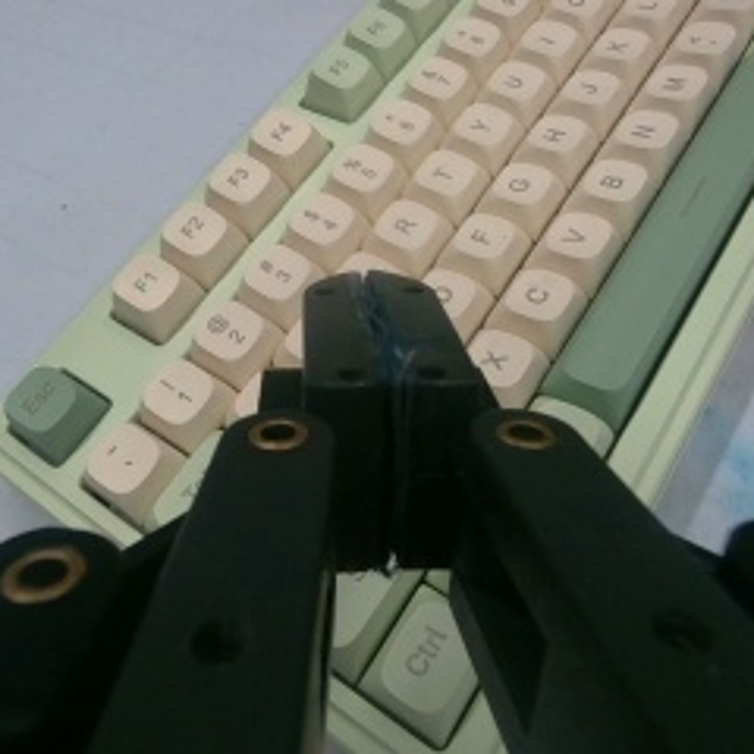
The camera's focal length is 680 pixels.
> If the image were flipped so that up becomes down, which side of the green space bar would the green Esc key at 54,409 be on, right or left?
left
> A curtain drawn across the picture starting from the left side would cover which first, the green space bar or the green Esc key at 54,409?
the green Esc key
> After a left-right mirror of this image, would the part of the keyboard at 554,155 sit in the right or left half?
left
